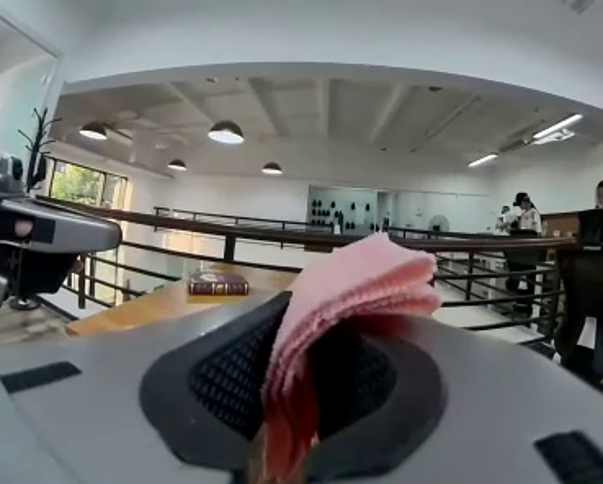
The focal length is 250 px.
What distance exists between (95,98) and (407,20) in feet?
19.056

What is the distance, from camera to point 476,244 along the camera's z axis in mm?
1430

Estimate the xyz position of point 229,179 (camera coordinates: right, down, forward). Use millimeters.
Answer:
(-2052, -1722, 6694)

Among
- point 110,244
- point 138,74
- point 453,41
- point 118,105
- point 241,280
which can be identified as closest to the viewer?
point 110,244

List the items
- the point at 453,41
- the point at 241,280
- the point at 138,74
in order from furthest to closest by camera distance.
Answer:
the point at 138,74
the point at 453,41
the point at 241,280

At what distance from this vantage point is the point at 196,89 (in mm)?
4082

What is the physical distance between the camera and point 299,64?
140.0cm

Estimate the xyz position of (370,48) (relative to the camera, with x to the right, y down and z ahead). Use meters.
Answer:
(0.492, -1.314, 1.335)

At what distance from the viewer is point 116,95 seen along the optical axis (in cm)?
387.2

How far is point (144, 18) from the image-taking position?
1466mm

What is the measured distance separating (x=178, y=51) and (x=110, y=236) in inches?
83.21

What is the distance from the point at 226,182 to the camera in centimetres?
671.4

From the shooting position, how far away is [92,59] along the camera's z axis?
1.550m

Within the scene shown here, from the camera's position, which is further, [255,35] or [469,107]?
[469,107]

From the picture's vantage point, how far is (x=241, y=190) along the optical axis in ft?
22.099

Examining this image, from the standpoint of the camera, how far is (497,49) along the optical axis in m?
1.236

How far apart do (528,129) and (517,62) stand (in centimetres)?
385.7

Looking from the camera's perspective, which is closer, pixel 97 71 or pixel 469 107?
pixel 97 71

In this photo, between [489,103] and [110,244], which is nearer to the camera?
[110,244]

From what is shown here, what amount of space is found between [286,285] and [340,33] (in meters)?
1.710

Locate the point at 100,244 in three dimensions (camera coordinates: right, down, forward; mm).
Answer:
(-174, 11, 186)

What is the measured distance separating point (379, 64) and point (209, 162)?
6.175 m

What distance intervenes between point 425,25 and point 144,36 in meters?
2.434
